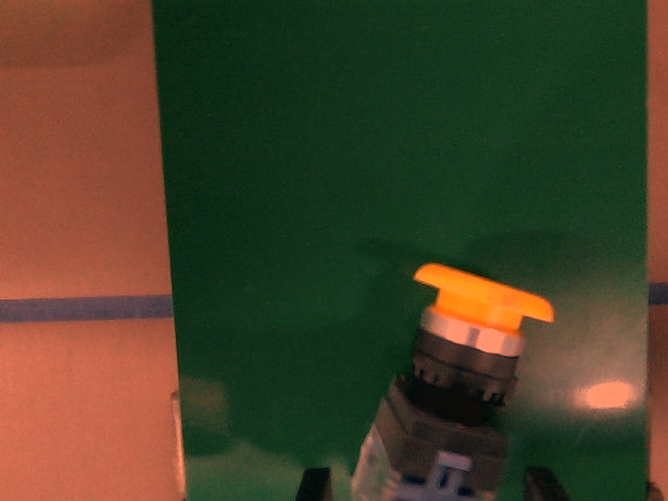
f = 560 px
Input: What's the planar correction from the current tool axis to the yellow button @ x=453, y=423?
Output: 0.005 m to the right and 0.022 m up.
